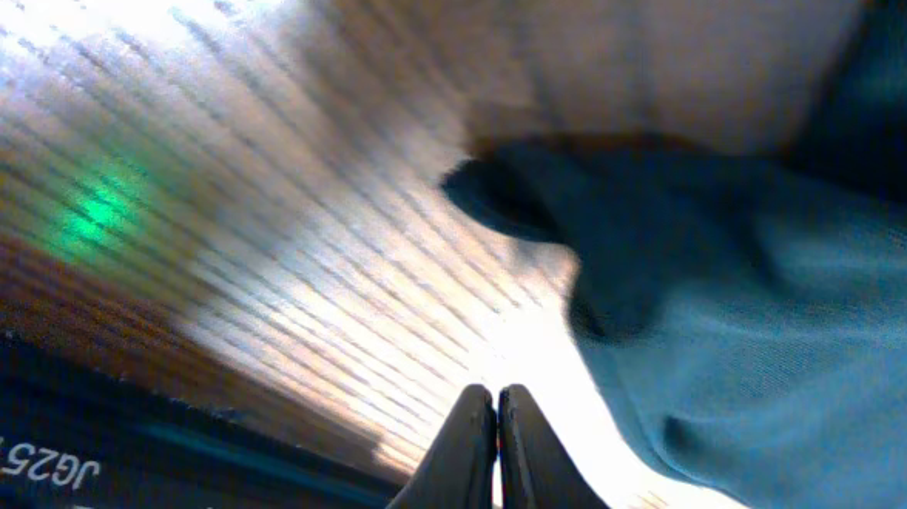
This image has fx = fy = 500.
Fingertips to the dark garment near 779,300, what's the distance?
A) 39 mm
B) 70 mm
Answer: B
